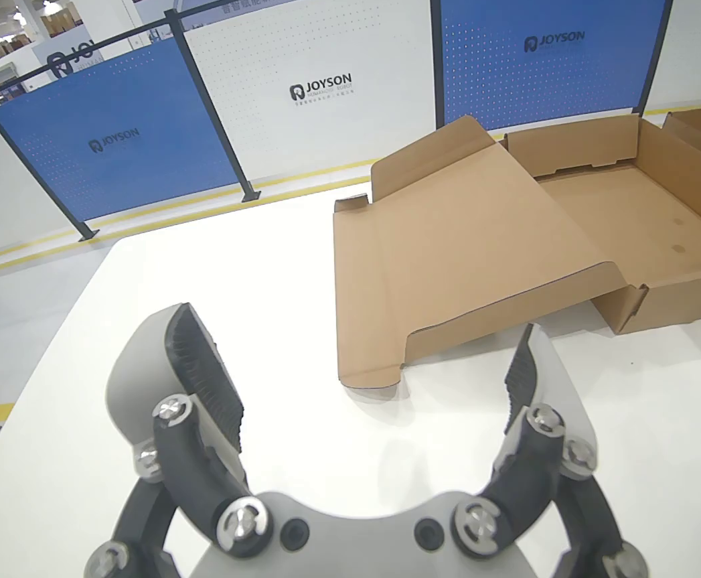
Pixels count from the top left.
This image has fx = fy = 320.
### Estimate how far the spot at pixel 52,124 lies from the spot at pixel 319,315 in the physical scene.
2.98 meters.

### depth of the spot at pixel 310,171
2.52 meters.

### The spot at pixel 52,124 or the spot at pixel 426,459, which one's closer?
The spot at pixel 426,459.

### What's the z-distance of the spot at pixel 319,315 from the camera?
0.39 meters.

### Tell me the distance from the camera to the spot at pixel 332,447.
0.27 meters.

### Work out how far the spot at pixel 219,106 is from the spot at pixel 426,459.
2.54 meters.

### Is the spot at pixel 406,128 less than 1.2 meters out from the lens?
Nope.

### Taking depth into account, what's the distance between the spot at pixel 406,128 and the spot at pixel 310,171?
0.78 meters.

